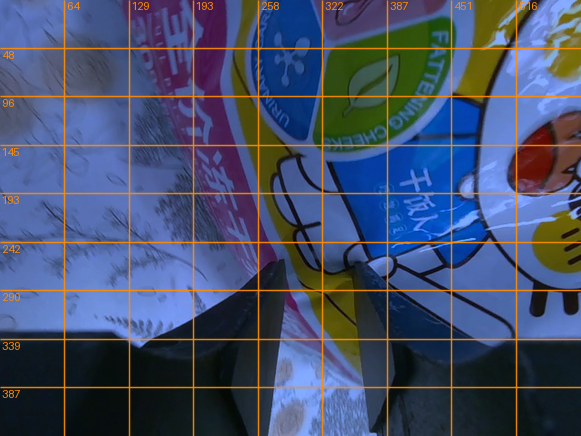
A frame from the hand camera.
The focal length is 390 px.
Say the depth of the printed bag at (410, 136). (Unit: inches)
~4.3 inches
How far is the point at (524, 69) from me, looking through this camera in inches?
~3.7 inches
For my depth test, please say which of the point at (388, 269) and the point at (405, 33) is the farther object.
the point at (388, 269)
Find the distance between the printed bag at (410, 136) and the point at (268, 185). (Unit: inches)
~2.0 inches
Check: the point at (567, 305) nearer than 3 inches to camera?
no
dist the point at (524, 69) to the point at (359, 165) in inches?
~2.0 inches
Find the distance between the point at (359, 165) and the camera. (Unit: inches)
~4.7 inches
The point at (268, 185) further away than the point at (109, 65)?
no
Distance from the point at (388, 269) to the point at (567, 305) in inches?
~2.6 inches
